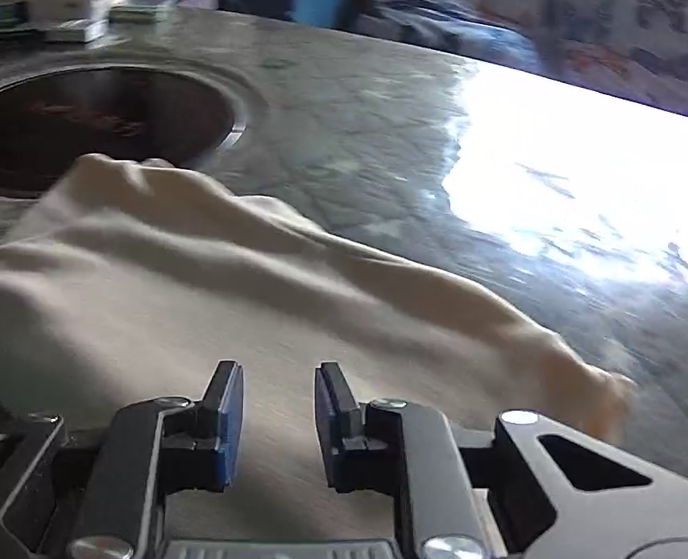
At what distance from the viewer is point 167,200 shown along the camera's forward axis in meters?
0.281

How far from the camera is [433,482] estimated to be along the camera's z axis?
0.252 feet

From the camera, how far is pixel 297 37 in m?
0.617

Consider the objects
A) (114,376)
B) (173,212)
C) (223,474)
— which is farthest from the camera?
(173,212)

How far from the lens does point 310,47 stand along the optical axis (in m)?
0.593

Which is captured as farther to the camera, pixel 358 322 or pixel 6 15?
pixel 6 15

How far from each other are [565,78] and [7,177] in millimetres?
1775

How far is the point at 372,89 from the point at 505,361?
353mm

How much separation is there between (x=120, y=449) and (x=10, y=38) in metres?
0.625

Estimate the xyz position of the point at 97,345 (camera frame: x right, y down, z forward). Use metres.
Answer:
(-0.090, 0.026, 0.206)

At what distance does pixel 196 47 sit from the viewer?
1.833 feet

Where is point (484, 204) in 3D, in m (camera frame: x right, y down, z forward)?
(0.088, -0.046, 0.366)

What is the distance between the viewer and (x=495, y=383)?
211 mm

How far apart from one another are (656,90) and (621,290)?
1.715 metres

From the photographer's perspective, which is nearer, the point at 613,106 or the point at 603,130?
the point at 603,130

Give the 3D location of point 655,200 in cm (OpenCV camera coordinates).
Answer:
(23.9, -5.5, 40.9)

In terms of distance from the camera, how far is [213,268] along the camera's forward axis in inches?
9.88

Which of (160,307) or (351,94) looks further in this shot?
(351,94)

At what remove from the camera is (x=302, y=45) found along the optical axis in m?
0.590

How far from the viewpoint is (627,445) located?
0.228 m

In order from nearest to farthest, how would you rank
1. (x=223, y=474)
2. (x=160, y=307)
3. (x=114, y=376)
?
(x=223, y=474) < (x=114, y=376) < (x=160, y=307)

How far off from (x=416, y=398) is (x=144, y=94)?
366 millimetres

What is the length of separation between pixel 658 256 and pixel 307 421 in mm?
269
